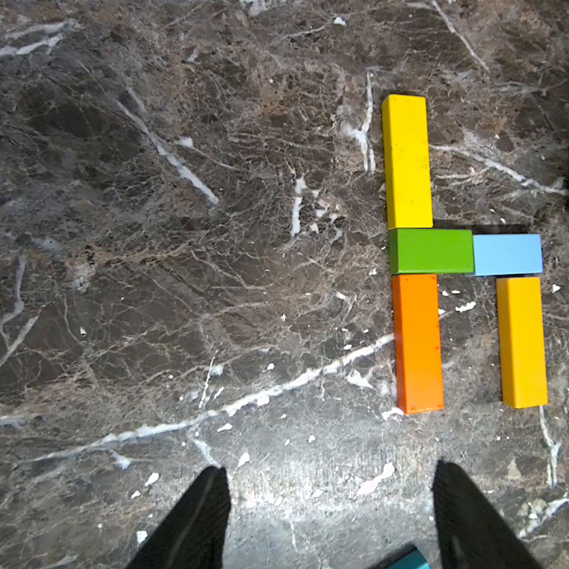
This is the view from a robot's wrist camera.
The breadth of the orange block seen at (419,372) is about 3cm.
